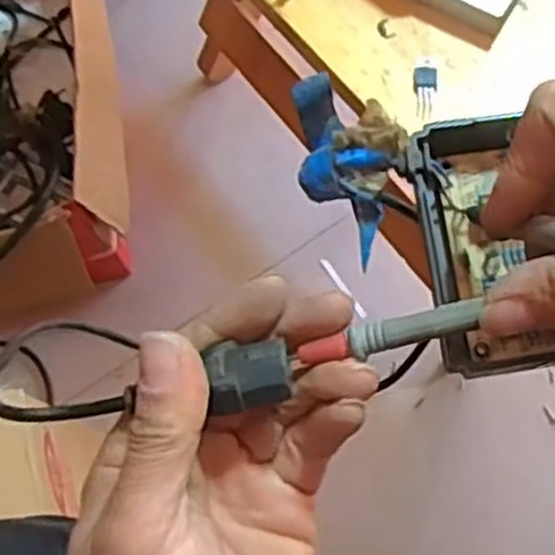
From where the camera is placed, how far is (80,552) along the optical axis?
28.5 centimetres

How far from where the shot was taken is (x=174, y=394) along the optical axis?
0.919ft

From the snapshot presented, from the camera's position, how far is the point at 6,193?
2.940 feet

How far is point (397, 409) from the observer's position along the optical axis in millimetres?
880

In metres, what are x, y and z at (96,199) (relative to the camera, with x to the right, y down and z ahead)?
(-0.161, -0.072, 0.793)

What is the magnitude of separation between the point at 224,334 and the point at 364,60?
0.481ft

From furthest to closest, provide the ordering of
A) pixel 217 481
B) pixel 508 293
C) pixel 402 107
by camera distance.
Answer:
1. pixel 402 107
2. pixel 217 481
3. pixel 508 293

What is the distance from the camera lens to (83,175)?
2.543 feet

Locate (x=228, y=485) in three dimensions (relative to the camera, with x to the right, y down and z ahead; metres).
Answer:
(-0.017, 0.074, 0.319)

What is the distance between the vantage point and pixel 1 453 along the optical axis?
1.921ft

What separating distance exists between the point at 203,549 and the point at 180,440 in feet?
0.115

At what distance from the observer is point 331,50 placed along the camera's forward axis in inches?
14.87

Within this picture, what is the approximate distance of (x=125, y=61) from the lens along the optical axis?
3.326ft

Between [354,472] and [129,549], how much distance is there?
0.637 metres

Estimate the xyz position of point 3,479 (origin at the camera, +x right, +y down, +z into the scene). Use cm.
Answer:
(-17.0, 12.6, 57.9)

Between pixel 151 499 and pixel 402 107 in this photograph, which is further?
pixel 402 107

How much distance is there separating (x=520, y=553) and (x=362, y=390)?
2.092ft

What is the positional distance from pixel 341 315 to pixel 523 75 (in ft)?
0.497

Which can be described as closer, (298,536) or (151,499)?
(151,499)

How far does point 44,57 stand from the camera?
3.230 ft

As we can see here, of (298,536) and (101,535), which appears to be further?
(298,536)

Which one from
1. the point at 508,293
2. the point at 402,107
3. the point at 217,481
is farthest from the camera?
the point at 402,107

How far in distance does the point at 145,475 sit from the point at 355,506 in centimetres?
64.5
